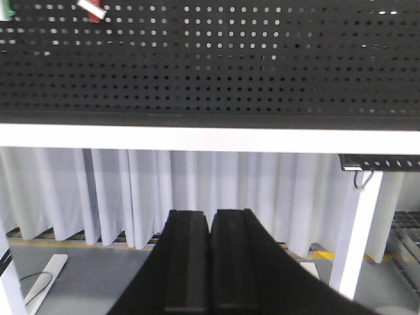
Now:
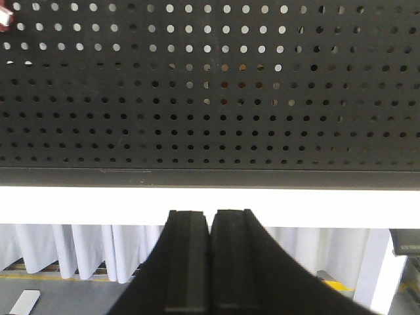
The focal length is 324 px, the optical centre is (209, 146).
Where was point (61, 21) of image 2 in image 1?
[132, 16]
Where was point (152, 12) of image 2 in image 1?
[187, 11]
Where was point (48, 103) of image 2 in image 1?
[119, 68]
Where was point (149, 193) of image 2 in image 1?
[180, 130]
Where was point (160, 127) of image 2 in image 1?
[189, 85]
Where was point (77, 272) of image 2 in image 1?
[99, 240]
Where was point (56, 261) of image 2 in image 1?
[82, 230]
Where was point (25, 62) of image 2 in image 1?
[108, 42]
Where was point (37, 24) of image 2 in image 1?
[118, 18]
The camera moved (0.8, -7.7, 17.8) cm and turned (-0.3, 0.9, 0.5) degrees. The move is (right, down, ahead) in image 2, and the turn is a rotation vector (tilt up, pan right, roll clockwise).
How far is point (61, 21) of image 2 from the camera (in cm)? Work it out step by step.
Match in image 1: (132, 16)
Lens distortion: small
With the camera's turn undone = (132, 16) rotated by (0.3, -0.9, -0.5) degrees = (125, 14)
Parallax in x = 125 - 61 = 64 px
Pixels from centre = 125 - 209 = -84 px
Depth = (focal length · move right - pixels from centre · move ahead) / parallax = (324 · 0.8 - (-84) · 17.8) / 64 = (259.2 - (-1495.2)) / 64 = 1754.4 / 64 = 27.4 cm
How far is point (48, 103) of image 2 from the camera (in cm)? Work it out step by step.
Match in image 1: (119, 68)
Lens distortion: small
With the camera's turn undone = (119, 68) rotated by (0.3, -0.9, -0.5) degrees = (113, 67)
Parallax in x = 113 - 48 = 65 px
Pixels from centre = 113 - 209 = -96 px
Depth = (focal length · move right - pixels from centre · move ahead) / parallax = (324 · 0.8 - (-96) · 17.8) / 65 = (259.2 - (-1708.8)) / 65 = 1968 / 65 = 30.3 cm
